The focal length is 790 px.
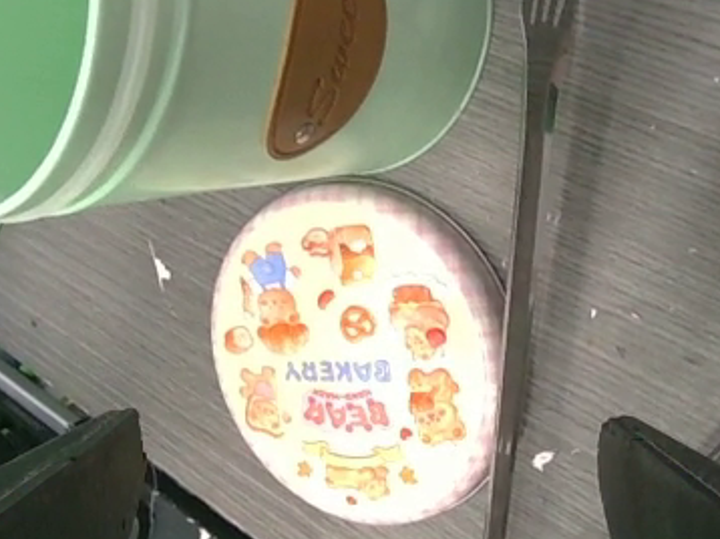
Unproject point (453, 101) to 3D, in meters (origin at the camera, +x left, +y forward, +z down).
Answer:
(-0.031, 0.263, -0.055)

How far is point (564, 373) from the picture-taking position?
10.43 inches

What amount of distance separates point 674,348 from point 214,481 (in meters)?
0.22

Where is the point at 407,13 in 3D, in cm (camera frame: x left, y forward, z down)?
(-1.3, 21.5, -6.8)

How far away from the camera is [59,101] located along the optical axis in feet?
0.75

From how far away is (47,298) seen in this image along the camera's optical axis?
16.21 inches

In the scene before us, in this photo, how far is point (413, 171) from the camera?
0.28 m

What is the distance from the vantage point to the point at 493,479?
0.924ft

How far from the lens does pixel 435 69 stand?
240 mm

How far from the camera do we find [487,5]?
0.848 ft

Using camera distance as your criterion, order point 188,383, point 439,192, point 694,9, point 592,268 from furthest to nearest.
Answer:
point 188,383 > point 439,192 > point 592,268 > point 694,9

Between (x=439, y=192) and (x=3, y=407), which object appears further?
(x=3, y=407)

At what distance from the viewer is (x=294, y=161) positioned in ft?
0.70

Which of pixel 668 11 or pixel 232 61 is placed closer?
pixel 232 61

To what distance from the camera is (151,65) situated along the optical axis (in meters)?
0.15

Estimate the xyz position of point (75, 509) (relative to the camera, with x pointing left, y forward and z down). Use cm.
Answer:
(4.3, 11.8, 3.7)

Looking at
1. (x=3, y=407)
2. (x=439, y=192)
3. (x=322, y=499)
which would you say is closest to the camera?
(x=439, y=192)

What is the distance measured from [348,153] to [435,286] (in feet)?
0.19

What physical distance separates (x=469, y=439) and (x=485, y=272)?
58mm

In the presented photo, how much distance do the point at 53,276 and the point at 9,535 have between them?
32.9 centimetres

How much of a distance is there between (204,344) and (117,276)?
0.06 m

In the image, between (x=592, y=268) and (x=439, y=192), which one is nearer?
(x=592, y=268)

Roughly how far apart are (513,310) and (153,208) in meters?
0.17
